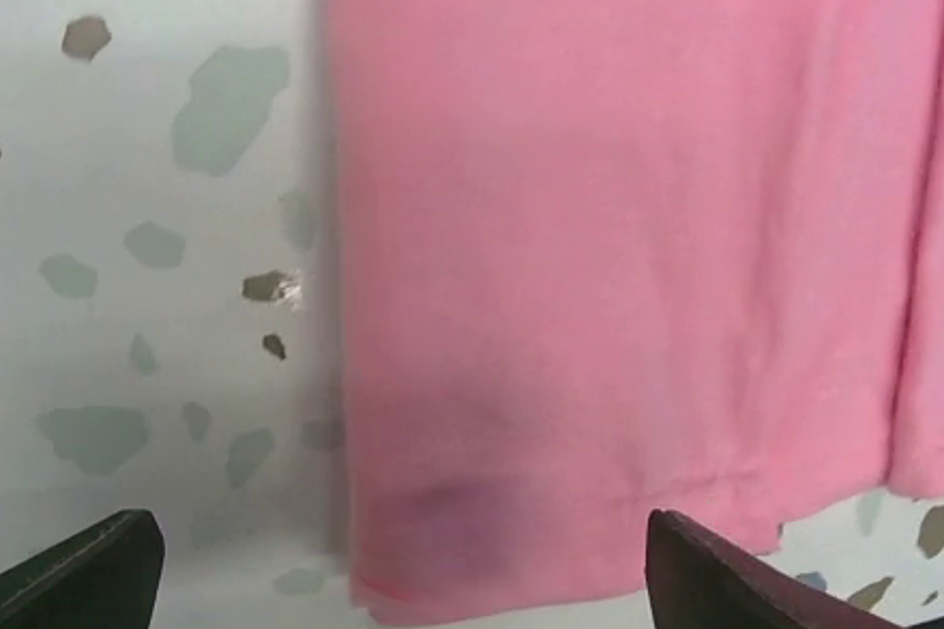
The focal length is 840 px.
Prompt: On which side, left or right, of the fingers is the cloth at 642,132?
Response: Right

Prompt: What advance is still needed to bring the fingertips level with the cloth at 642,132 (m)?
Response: 0.084 m

